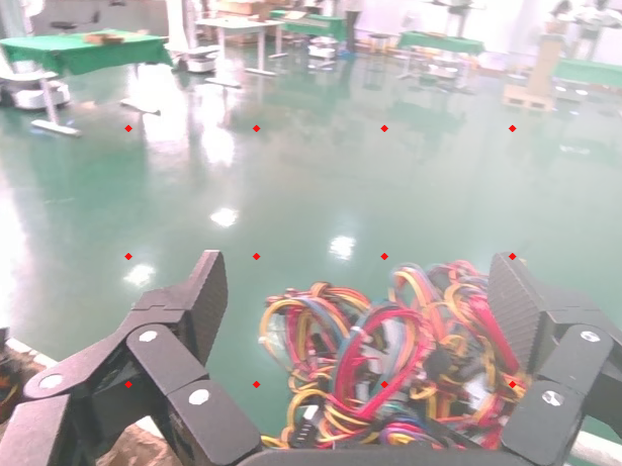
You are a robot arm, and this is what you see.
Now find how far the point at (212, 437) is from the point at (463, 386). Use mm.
253

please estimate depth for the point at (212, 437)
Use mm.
74

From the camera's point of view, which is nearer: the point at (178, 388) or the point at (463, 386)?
point at (178, 388)

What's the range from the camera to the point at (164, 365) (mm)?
92

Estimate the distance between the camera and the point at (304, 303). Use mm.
341

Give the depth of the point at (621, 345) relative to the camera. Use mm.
96

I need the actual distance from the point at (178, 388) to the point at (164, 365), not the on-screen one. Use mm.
9

